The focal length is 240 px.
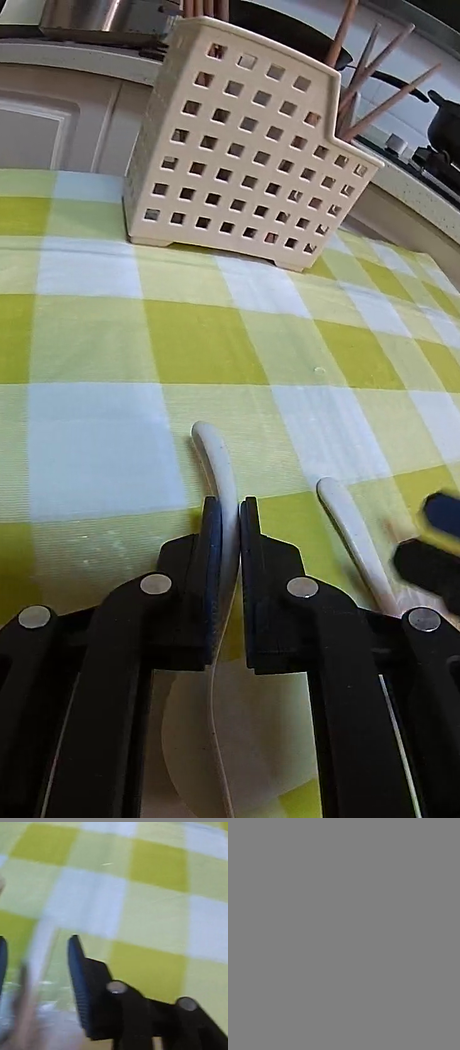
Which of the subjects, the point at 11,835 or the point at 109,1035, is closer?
the point at 109,1035

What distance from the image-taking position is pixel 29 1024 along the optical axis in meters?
0.133

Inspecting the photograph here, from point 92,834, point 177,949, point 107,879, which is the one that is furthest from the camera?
point 92,834

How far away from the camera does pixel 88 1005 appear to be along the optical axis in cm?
8.3

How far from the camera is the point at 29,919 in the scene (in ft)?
0.549

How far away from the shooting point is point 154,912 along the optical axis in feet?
0.605

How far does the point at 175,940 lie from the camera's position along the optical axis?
0.174m

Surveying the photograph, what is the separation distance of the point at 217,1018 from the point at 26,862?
0.202 meters

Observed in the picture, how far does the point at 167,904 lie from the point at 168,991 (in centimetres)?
7.0

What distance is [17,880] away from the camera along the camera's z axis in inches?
7.21

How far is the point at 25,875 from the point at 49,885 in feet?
0.082

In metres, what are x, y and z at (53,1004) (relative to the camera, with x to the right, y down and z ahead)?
(-0.035, 0.043, 0.141)

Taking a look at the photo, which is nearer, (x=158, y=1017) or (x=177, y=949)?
(x=158, y=1017)

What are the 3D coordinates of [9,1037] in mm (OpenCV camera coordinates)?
(-57, 65, 126)

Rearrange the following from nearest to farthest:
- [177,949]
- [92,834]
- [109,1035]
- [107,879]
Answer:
[109,1035]
[177,949]
[107,879]
[92,834]

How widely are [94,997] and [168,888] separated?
137 millimetres

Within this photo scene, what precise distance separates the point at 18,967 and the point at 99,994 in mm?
84

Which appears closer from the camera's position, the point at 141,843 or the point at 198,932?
the point at 198,932

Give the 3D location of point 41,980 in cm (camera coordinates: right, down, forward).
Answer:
(-4.5, 3.0, 14.6)

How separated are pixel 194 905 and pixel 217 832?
0.403 ft

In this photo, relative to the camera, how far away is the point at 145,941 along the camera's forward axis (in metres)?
0.171

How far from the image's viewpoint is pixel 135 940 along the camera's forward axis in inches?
6.71

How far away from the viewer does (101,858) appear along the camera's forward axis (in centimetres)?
20.5
